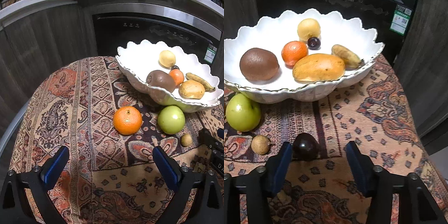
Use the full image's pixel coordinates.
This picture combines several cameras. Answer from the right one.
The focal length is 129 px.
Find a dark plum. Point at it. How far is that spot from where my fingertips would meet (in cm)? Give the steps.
Where the fingertips would meet: at (319, 145), depth ≈ 12.9 cm
Dark plum: at (305, 148), depth ≈ 12.5 cm
Forward = object depth - fingertip depth = 12.5 - 12.9 = -0.4 cm
Right of the fingertips ≈ -1.4 cm
Down from the fingertips ≈ 0.2 cm
Distance = √(forward² + right² + down²) = √((-0.4)² + (-1.4)² + 0.2²) = 1.5 cm
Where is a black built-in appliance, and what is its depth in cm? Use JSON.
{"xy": [338, 0], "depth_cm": 27.2}
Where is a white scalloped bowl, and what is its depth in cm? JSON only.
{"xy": [266, 29], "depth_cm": 24.5}
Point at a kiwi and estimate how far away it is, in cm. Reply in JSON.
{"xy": [258, 64], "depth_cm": 16.0}
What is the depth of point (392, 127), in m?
0.156
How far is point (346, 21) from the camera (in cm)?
23.3
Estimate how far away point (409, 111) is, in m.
0.189
